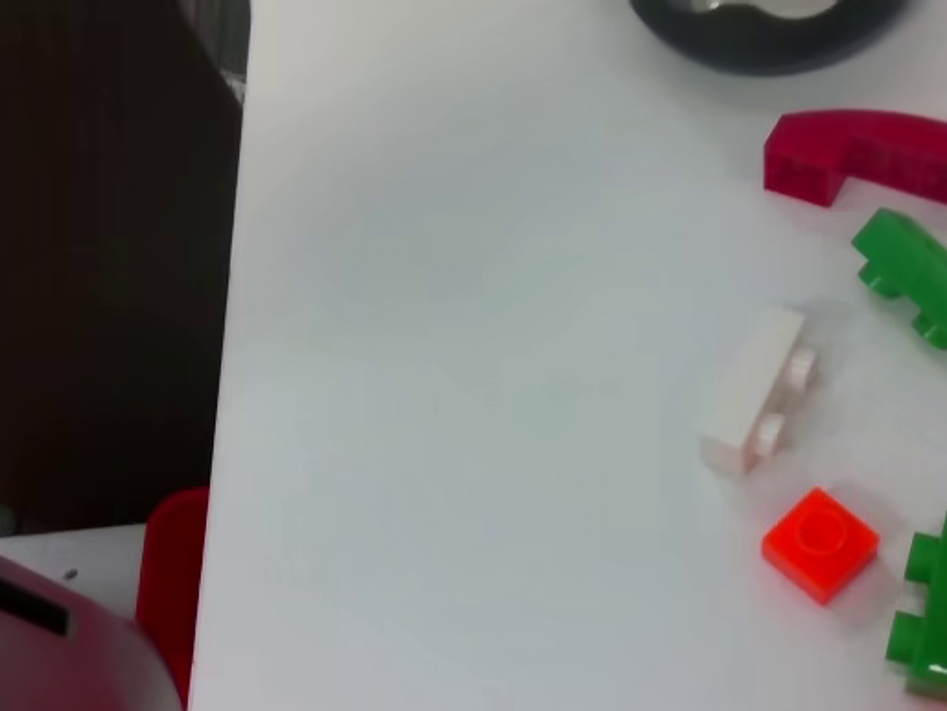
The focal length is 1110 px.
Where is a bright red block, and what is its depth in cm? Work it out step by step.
Location: (820, 544)
Edges: (785, 517), (855, 574)
Span in pixels = sqrt((855 - 785)**2 + (574 - 517)**2) = 90 px
Physical span ~ 1.6 cm
Depth = focal length * physical span / span in pixels = 1110 * 1.6 / 90 = 19.7 cm
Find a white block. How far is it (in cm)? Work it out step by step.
Location: (771, 369)
Edges: (725, 471), (797, 313)
Span in pixels = sqrt((797 - 725)**2 + (471 - 313)**2) = 174 px
Physical span ~ 3.5 cm
Depth = focal length * physical span / span in pixels = 1110 * 3.5 / 174 = 22.3 cm
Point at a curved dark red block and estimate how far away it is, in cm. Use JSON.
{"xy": [938, 161], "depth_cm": 23.3}
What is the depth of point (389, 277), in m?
0.272
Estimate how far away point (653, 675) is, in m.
0.220
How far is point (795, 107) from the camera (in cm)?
26.3
